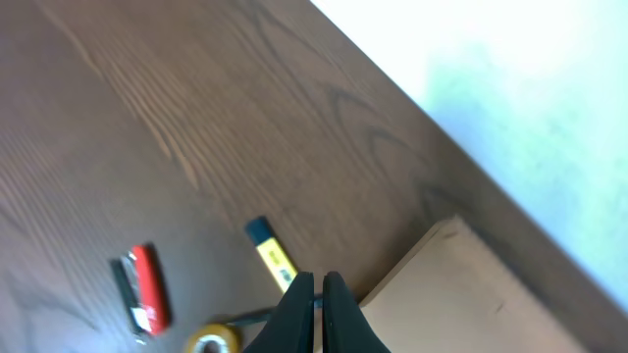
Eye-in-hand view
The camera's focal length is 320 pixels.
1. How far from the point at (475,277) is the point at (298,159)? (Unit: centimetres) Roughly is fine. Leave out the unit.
27
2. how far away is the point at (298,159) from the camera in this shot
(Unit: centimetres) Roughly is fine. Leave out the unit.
47
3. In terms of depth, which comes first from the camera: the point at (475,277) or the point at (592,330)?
point at (475,277)
